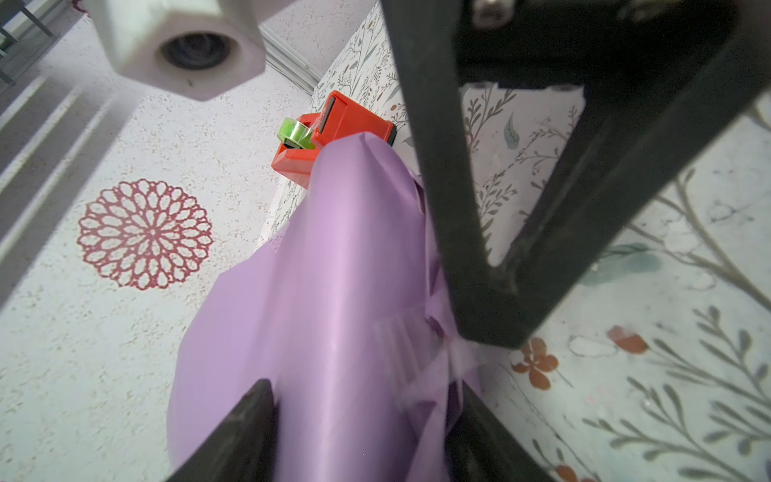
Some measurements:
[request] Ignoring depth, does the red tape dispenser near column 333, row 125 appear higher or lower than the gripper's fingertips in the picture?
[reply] higher
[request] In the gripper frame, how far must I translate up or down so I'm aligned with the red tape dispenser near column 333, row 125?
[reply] 2.6 inches up
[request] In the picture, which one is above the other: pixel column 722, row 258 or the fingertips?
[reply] pixel column 722, row 258
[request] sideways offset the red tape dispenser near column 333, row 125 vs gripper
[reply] 1.1 inches left
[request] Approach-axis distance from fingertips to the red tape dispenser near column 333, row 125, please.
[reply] 6.8 inches
